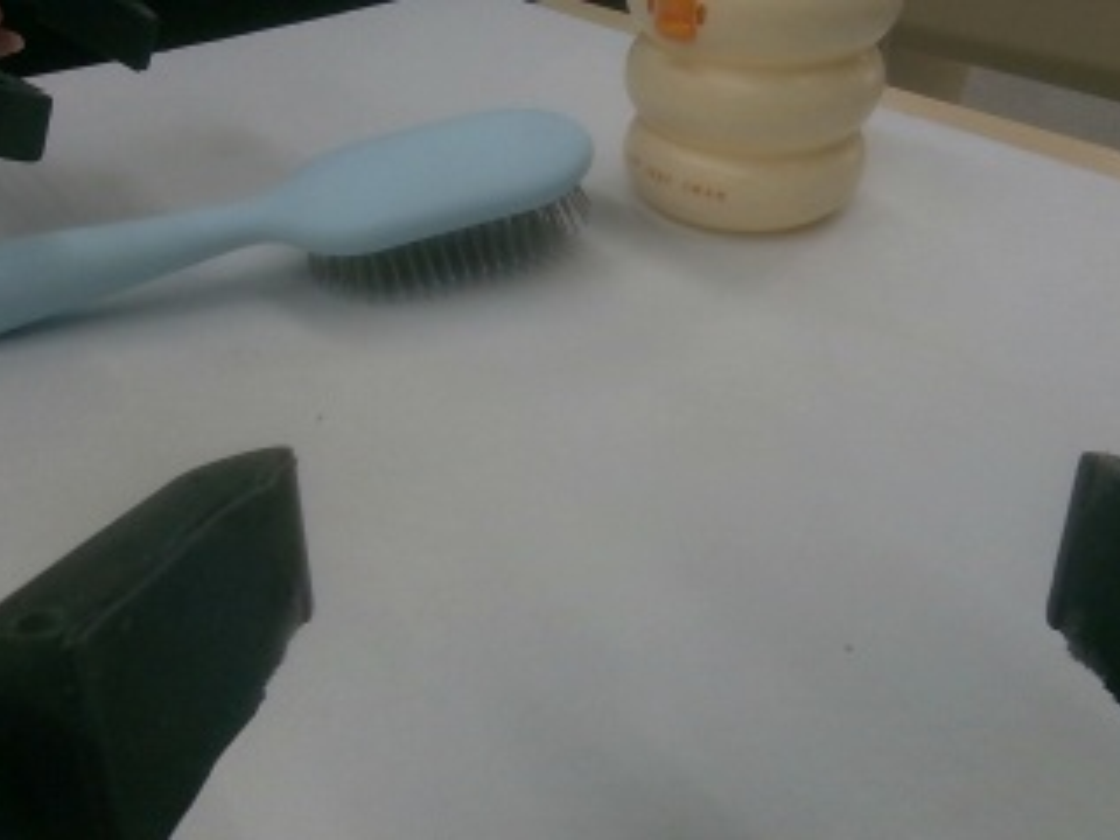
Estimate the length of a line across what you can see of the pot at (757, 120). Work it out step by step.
Physical size ≈ 9.0 cm
Edge pixels: (635, 117), (866, 117)
Size in pixels = 866 − 635 = 231 px
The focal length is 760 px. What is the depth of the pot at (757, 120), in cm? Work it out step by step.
Distance = focal length × physical size / size in pixels = 760 × 9.0 / 231 = 29.6 cm
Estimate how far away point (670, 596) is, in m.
0.18
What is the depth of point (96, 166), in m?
0.36
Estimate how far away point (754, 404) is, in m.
0.24
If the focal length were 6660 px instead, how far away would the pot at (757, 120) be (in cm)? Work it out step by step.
Distance = focal length × physical size / size in pixels = 6660 × 9.0 / 231 = 259.5 cm
